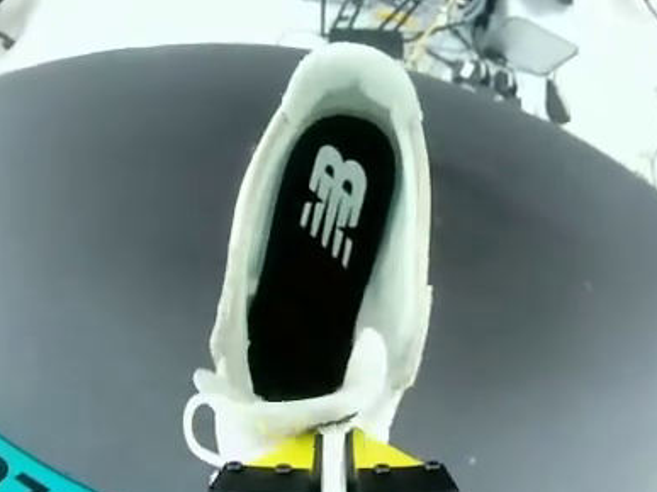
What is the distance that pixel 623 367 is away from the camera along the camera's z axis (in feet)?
0.75

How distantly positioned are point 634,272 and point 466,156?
0.615 feet

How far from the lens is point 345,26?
0.86m

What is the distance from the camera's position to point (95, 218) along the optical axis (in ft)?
0.75

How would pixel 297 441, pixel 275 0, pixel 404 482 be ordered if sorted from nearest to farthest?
pixel 404 482 → pixel 297 441 → pixel 275 0

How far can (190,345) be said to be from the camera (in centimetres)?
22.8

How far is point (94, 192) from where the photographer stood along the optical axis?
229 millimetres

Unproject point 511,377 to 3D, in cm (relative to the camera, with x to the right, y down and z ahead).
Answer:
(13.7, 9.4, 22.8)

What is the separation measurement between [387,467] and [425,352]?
0.511ft

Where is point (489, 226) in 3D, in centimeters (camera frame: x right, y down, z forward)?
(11.0, -1.6, 22.8)

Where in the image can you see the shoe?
(403,216)

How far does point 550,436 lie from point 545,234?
170 millimetres

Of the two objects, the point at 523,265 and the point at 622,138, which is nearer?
the point at 523,265

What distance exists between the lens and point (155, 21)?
1.00 meters

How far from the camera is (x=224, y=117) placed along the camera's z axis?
0.23 m

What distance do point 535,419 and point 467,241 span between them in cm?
15.8

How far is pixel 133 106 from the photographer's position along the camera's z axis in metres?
0.23

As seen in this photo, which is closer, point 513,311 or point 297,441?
point 297,441
